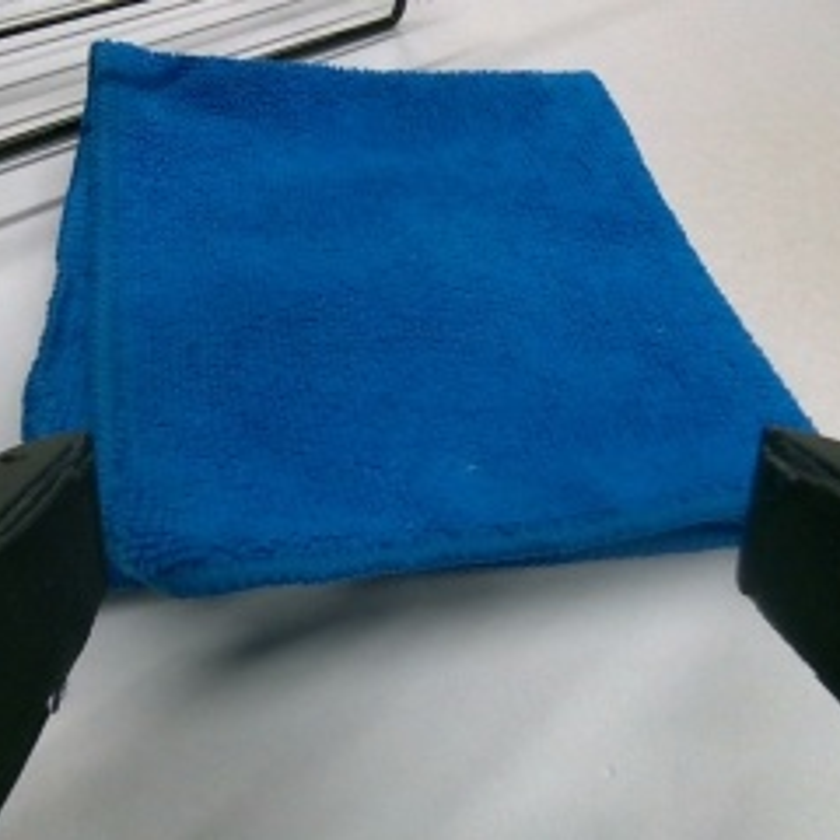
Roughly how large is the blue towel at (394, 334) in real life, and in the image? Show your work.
Physical size ≈ 16.0 cm
Endpoints: (52, 314), (761, 357)
Size in the image = √((761 - 52)² + (357 - 314)²) = 710 px
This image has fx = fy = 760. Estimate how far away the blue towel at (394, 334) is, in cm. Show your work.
Distance from the camera = focal length · physical size / size in the image = 760 · 16.0 / 710 = 17.1 cm
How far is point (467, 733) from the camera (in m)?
0.132
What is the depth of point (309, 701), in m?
0.133
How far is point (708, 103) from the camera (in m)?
0.263
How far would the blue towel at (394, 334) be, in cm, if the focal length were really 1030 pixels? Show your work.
Distance from the camera = focal length · physical size / size in the image = 1030 · 16.0 / 710 = 23.2 cm
